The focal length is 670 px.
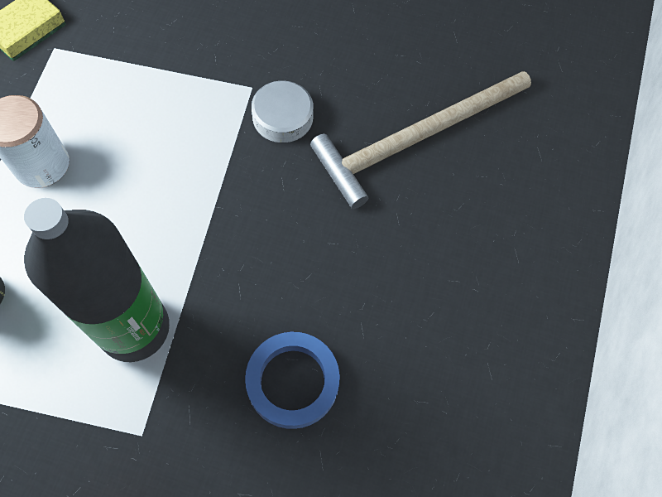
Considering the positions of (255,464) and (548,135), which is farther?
(548,135)

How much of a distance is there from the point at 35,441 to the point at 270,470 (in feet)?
0.885

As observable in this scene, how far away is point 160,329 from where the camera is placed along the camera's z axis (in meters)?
0.791

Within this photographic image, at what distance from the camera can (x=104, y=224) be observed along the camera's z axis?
611 mm

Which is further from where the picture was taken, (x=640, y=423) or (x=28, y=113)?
(x=28, y=113)

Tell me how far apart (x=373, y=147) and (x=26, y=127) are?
0.436 metres

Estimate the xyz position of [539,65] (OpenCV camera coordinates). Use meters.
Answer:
(0.313, -0.275, 1.011)

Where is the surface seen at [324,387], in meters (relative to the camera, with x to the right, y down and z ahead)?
(-0.007, 0.161, 0.783)

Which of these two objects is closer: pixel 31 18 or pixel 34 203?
pixel 34 203

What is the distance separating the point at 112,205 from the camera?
89.2cm

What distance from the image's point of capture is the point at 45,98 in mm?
954

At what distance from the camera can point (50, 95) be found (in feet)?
3.139

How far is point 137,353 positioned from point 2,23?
540 mm

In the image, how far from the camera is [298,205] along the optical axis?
2.961 feet

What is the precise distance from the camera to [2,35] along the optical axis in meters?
0.959

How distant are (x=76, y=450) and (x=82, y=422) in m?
0.031

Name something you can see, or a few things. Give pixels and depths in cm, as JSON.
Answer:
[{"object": "hammer", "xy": [406, 137], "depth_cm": 92.2}, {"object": "can", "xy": [282, 111], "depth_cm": 91.9}]

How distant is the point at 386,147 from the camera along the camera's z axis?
0.915 meters
